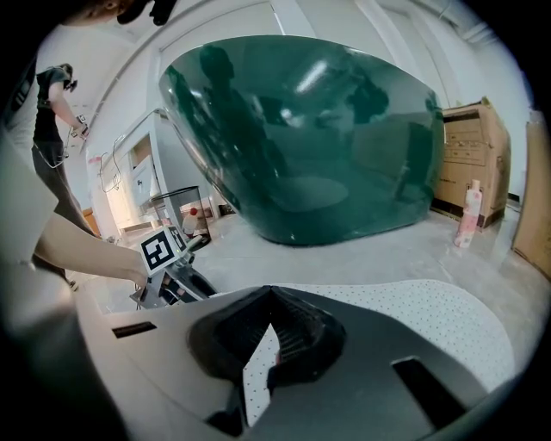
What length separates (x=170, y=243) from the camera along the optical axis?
0.18 metres

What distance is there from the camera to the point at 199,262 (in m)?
0.42

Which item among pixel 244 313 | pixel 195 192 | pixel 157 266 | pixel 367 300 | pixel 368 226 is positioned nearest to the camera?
pixel 244 313

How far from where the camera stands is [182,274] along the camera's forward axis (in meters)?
0.20

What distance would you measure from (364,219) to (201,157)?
1.720ft

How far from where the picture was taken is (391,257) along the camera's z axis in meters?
0.27

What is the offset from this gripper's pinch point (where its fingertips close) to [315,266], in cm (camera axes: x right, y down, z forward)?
(11.3, 6.4, 21.2)

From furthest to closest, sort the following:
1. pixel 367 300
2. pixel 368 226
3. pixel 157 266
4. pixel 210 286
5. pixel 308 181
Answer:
pixel 368 226 → pixel 308 181 → pixel 210 286 → pixel 367 300 → pixel 157 266

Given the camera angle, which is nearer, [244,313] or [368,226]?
[244,313]

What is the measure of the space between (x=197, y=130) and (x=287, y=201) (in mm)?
310

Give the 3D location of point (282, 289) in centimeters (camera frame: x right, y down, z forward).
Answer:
(0.6, 5.3, 9.4)

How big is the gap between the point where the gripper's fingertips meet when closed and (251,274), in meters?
0.25

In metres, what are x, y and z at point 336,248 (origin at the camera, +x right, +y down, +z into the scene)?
(0.187, 0.082, 0.369)

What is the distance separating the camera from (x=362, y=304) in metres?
0.19

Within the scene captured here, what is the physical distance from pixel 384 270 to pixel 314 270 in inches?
6.90

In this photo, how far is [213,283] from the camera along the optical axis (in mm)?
311

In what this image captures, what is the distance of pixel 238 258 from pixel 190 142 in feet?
1.30

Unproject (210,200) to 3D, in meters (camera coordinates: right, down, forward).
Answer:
(-0.503, -0.166, 0.943)

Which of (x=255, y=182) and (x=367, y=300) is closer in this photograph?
(x=367, y=300)

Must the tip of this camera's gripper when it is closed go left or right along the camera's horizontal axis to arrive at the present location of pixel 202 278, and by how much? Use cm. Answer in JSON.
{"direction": "left", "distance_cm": 15.2}

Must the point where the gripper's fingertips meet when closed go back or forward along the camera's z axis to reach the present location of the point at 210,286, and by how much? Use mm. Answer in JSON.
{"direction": "forward", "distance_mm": 146}

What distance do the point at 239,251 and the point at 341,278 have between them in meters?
0.34

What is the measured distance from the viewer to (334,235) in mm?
382

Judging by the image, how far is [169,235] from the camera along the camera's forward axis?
0.611 ft

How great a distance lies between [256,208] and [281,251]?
6.24 inches

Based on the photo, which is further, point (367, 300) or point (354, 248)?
point (354, 248)

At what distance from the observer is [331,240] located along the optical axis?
39.2 centimetres
